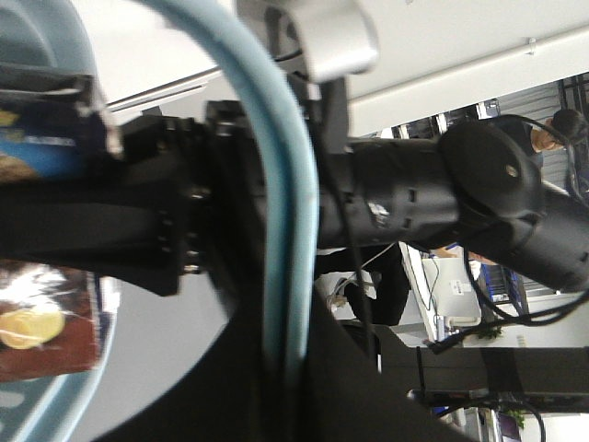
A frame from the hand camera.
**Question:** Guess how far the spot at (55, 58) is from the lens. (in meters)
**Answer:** 0.216 meters

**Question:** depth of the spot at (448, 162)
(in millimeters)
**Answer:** 243 millimeters

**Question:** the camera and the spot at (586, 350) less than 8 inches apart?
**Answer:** no

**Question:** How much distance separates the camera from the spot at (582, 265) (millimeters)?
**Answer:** 267 millimeters

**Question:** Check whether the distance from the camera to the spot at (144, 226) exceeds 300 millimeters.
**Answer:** no

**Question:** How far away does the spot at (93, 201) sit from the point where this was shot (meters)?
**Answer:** 0.161 meters

